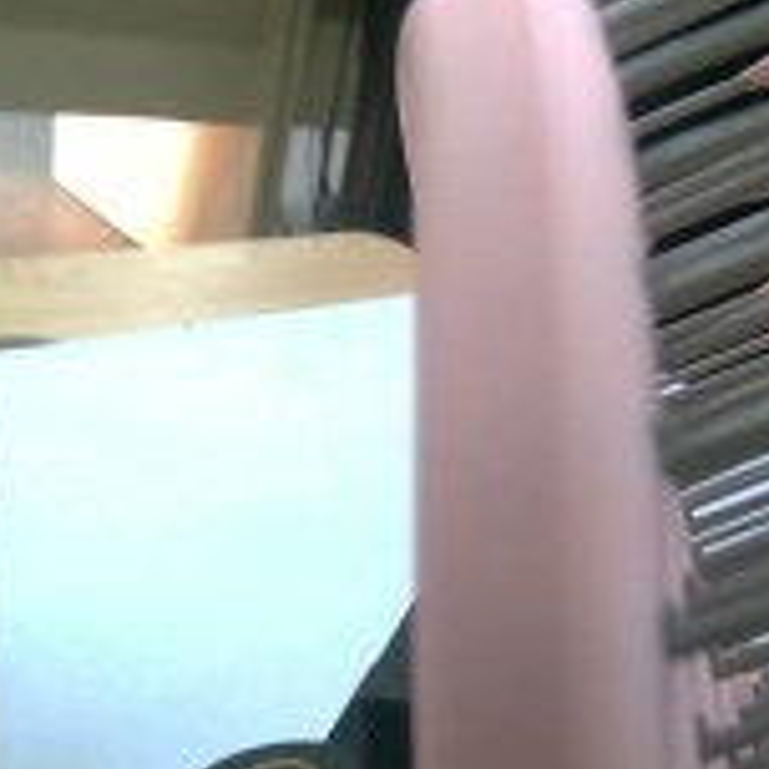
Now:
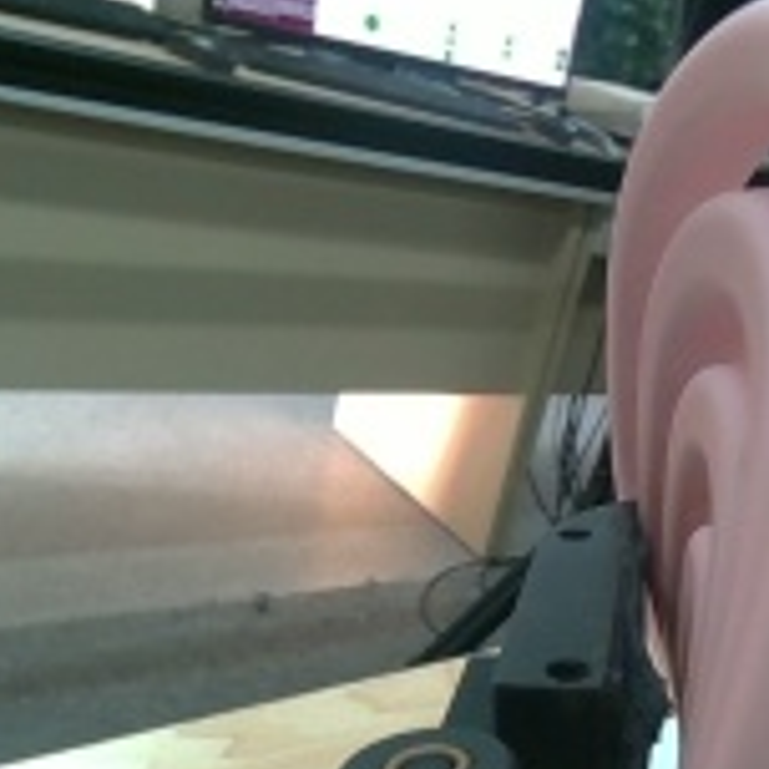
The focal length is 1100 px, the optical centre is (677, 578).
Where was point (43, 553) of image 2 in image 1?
out of view
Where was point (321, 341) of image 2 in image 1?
out of view
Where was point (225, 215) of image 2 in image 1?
out of view
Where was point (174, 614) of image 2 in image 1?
out of view
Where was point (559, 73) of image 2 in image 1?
out of view
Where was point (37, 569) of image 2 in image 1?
out of view
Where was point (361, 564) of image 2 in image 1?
hidden
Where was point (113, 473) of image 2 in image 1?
out of view
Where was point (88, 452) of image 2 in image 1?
out of view
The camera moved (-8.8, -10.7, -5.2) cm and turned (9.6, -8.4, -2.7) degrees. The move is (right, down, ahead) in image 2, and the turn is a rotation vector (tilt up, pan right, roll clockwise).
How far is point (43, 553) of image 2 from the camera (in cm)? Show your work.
In image 1: out of view, so can't triangulate
Depth by eye ≈ 162.3 cm
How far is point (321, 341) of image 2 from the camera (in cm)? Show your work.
In image 1: out of view, so can't triangulate
Depth by eye ≈ 161.4 cm
